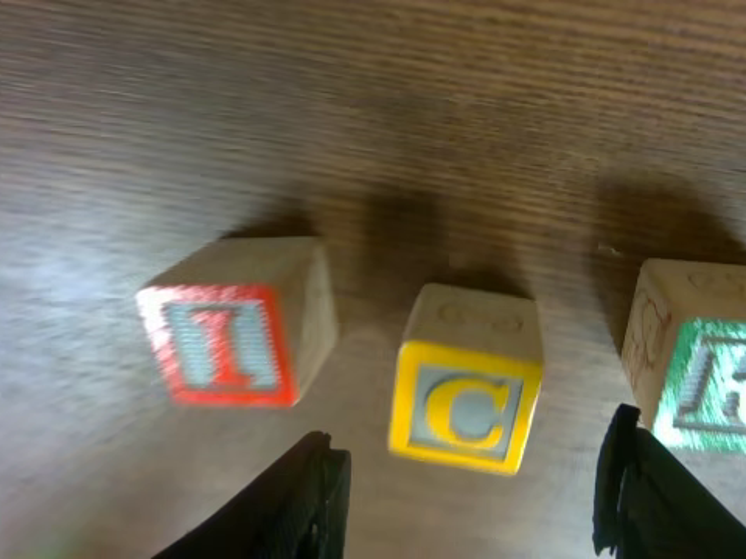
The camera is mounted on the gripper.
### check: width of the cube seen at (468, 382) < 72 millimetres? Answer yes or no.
Yes

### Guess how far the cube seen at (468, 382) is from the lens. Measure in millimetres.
104 millimetres

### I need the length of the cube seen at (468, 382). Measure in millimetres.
41 millimetres

